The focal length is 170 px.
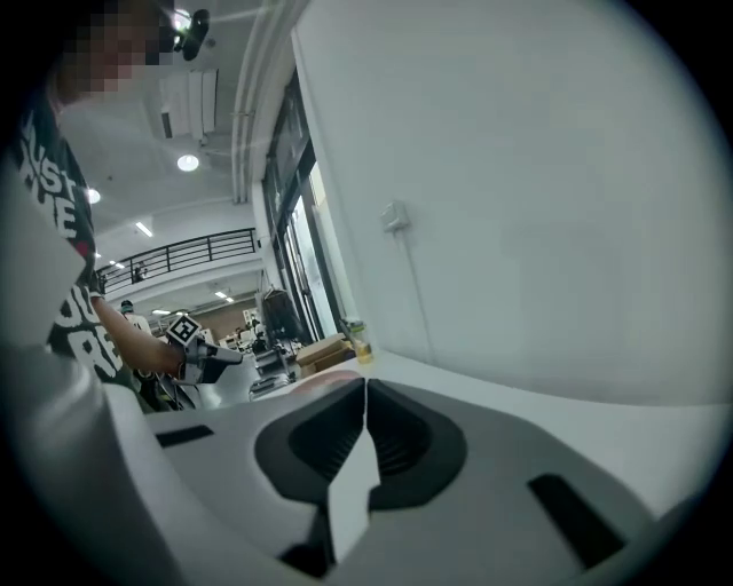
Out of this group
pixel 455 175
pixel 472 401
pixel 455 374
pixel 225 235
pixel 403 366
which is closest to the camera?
pixel 472 401

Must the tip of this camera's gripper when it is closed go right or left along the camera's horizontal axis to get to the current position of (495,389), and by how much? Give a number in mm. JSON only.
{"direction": "right", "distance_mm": 298}

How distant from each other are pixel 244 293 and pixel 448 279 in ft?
19.427

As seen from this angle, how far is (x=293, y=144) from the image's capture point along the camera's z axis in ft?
5.153

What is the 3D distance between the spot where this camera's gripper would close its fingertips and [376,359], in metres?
0.614

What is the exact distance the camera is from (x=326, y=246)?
5.653 feet

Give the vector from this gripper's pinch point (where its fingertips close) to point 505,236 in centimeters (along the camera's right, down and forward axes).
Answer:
(29.9, -17.6, 19.9)

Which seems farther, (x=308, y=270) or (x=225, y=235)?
(x=225, y=235)

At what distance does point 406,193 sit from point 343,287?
1270 mm

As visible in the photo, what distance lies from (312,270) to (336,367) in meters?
1.659

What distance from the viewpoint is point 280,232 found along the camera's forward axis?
2.940m

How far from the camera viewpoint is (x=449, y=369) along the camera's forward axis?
504 millimetres

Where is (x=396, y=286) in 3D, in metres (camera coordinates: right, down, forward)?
(0.099, -0.024, 0.618)

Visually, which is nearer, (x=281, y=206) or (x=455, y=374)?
(x=455, y=374)

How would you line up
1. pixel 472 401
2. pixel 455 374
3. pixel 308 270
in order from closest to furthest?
pixel 472 401 < pixel 455 374 < pixel 308 270

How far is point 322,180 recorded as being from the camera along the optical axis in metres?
0.795

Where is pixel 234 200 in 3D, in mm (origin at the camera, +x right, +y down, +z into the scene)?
(-4198, -2877, 4186)

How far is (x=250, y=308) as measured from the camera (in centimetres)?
473.4

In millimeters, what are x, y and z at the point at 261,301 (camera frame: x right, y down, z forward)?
(-2019, 156, 2940)

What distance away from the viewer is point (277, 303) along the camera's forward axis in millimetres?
2966

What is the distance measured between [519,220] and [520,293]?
0.155 metres

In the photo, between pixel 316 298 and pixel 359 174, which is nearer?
pixel 359 174

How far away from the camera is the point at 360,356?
656 mm

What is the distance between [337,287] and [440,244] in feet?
4.630

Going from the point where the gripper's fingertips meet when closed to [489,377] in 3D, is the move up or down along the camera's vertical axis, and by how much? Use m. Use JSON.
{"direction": "down", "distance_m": 0.177}

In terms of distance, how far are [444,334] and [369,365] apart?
0.317 metres

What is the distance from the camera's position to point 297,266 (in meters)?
2.411
